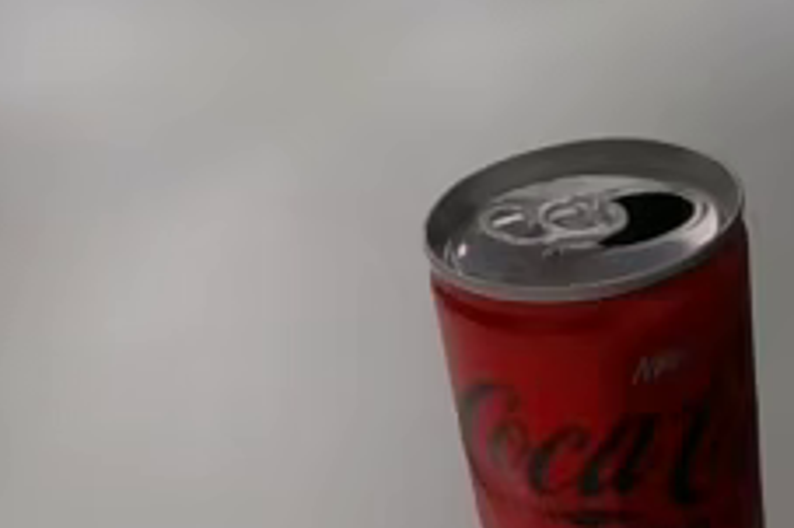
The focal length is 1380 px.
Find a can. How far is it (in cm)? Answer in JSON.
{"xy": [603, 361], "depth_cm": 21.2}
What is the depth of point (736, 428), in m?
0.23
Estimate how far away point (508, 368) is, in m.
0.22
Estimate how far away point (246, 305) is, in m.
0.44
